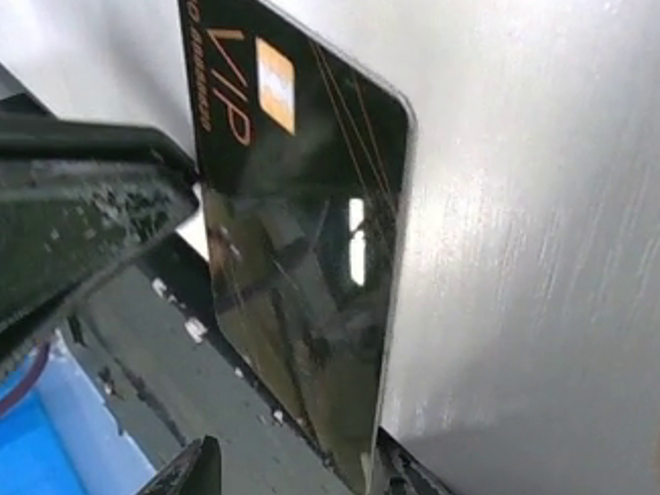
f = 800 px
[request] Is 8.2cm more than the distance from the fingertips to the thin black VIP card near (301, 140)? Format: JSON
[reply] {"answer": true}
